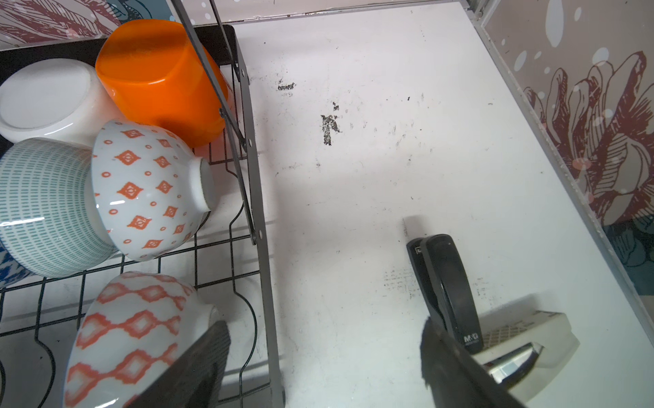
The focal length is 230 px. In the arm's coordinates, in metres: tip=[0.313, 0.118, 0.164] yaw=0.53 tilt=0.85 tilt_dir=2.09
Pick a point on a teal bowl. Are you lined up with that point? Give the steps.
Teal bowl: pixel (53, 233)
Going straight down, the gripper lands at: (321, 312)
Error right in the picture ≈ -0.195 m
Error up in the picture ≈ 0.054 m
Picture right, in the arm's axes = (cos(yaw), sin(yaw)) = (cos(0.53), sin(0.53)) = (0.863, 0.506)
Picture up, in the arm's axes = (-sin(yaw), cos(yaw)) = (-0.506, 0.863)
Move = error right × picture right + error up × picture up = -0.195 × (0.863, 0.506) + 0.054 × (-0.506, 0.863) = (-0.196, -0.052) m
New position = tip + move = (0.313, 0.118) + (-0.196, -0.052) = (0.117, 0.066) m
Distance to move = √((-0.196)² + (-0.052)²) = 0.203 m
Lined up (within 0.02 m)? 0.203 ≥ 0.02, so no
